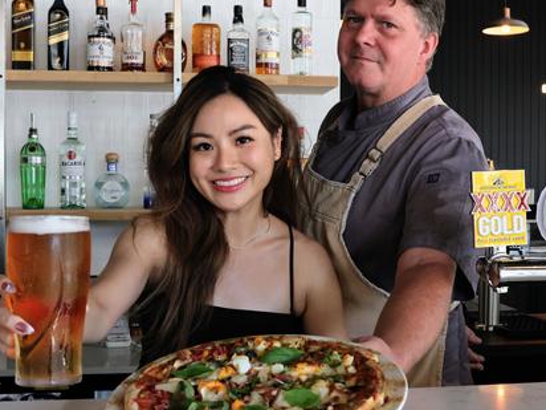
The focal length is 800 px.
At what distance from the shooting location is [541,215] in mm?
1143

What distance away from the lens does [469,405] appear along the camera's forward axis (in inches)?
42.2

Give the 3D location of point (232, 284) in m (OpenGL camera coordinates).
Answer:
(-0.08, -0.16, -1.59)

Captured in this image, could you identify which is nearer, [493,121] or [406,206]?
[406,206]

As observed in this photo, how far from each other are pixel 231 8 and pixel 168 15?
0.34 meters

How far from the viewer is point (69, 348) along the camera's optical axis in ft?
3.60

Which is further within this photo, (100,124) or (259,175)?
(100,124)

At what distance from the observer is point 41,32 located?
2982mm

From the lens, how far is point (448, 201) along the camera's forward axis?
59.4 inches

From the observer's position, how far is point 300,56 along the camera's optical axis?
9.38 feet

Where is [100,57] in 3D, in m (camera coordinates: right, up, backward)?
(-0.59, 0.50, -2.78)

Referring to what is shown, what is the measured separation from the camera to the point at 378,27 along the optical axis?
1733 mm

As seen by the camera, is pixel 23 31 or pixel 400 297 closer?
pixel 400 297

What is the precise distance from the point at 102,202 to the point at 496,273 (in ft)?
6.64

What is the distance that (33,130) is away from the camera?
2.86m

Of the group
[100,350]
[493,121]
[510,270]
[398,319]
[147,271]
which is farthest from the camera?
[493,121]

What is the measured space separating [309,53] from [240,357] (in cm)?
195

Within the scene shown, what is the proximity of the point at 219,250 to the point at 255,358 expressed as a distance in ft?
1.65

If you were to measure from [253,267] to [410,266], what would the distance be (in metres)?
0.32

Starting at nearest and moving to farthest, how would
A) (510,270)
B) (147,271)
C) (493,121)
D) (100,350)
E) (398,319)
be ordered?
1. (510,270)
2. (398,319)
3. (147,271)
4. (100,350)
5. (493,121)

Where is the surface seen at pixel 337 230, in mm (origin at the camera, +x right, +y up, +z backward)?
(138, -54, -1699)

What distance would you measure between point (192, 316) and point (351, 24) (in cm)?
74

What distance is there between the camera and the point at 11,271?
3.50 feet
